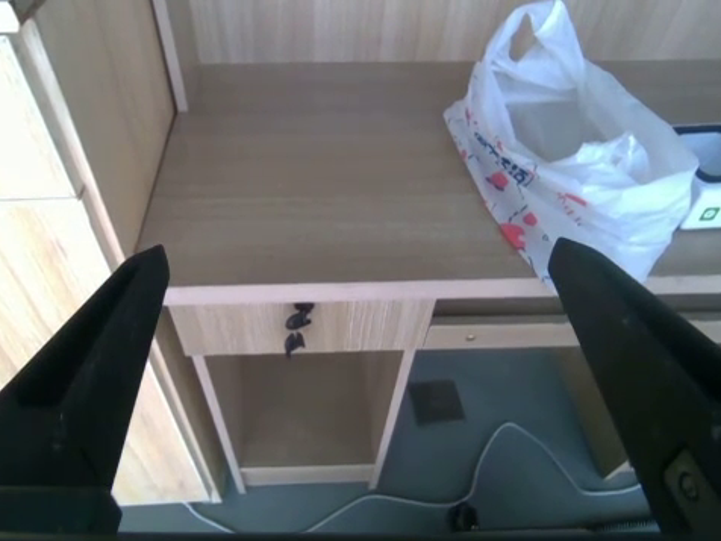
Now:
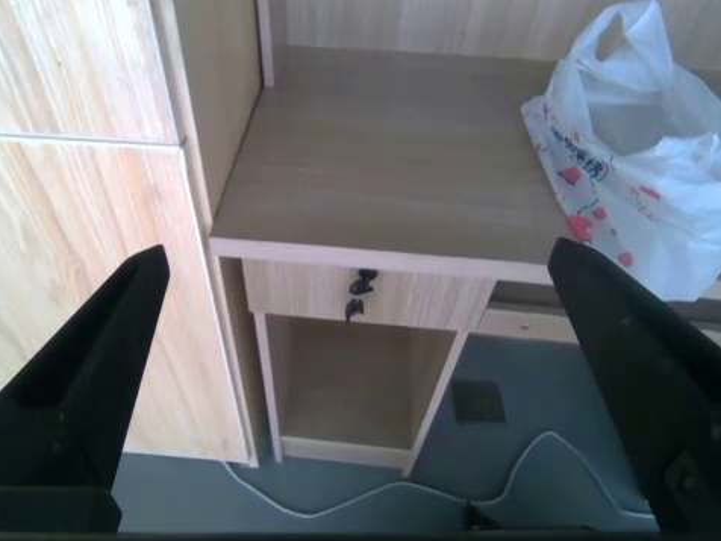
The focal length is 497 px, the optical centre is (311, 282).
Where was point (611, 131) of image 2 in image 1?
[532, 130]
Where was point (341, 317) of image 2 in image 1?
[282, 351]
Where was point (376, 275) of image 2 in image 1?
[312, 307]
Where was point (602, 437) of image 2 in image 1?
[557, 421]
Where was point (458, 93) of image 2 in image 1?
[379, 102]
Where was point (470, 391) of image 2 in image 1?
[427, 392]
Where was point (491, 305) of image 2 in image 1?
[435, 321]
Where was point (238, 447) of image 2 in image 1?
[196, 486]
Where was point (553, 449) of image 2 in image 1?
[514, 439]
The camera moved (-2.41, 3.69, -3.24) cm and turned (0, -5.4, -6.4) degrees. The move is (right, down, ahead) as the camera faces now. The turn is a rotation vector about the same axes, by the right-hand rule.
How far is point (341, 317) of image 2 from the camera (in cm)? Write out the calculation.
In image 1: (282, 351)
Lens distortion: small
Without the rotation = (282, 351) rotated by (0, 5.4, 6.4) degrees = (321, 350)
Parallax in y = 350 − 317 = 33 px
Pixels from centre = 350 − 282 = 68 px
Depth = (focal length × move down − pixels from centre × move ahead) ÷ parallax = (497 × 3.69 − 68 × (-3.24)) ÷ 33 = (1833.93 − (-220.32)) ÷ 33 = 2054.25 ÷ 33 = 62.2 cm
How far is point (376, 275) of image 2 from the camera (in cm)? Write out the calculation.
In image 1: (312, 307)
Lens distortion: small
Without the rotation = (312, 307) rotated by (0, 5.4, 6.4) degrees = (356, 310)
Parallax in y = 310 − 275 = 35 px
Pixels from centre = 310 − 282 = 28 px
Depth = (focal length × move down − pixels from centre × move ahead) ÷ parallax = (497 × 3.69 − 28 × (-3.24)) ÷ 35 = (1833.93 − (-90.72)) ÷ 35 = 1924.65 ÷ 35 = 55.0 cm
